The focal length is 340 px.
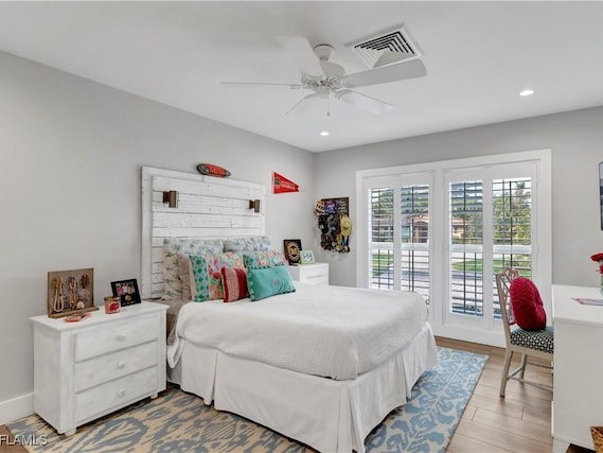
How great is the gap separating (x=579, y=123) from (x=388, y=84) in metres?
2.21

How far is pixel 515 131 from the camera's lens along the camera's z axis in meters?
3.79

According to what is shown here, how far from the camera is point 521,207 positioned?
3.76 m

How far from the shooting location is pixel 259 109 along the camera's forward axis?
354cm

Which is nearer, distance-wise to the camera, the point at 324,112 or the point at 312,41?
the point at 312,41

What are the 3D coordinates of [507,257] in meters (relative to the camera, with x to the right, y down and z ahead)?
(2.35, 0.35, 3.84)

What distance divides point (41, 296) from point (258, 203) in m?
2.36

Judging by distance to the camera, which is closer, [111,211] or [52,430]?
[52,430]

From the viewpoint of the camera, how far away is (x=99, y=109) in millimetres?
2957

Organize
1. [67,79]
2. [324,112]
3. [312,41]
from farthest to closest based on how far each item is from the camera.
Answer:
[324,112]
[67,79]
[312,41]

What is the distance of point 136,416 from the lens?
2.54 meters

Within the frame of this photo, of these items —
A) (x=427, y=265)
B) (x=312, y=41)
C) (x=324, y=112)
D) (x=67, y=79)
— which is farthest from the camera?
(x=427, y=265)

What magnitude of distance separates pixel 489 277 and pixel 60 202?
432 centimetres

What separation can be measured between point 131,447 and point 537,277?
401 cm

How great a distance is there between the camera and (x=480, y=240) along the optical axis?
13.2ft

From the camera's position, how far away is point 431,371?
10.6 feet

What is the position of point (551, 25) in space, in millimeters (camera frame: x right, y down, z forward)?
(1514, -1211, 2020)

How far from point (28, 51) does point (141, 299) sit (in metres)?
2.04

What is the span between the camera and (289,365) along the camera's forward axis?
2197mm

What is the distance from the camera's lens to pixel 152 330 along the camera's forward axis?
9.11ft

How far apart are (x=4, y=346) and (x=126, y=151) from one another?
173 centimetres

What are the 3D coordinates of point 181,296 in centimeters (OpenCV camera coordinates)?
(-110, 64, 320)

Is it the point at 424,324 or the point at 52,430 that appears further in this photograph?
the point at 424,324
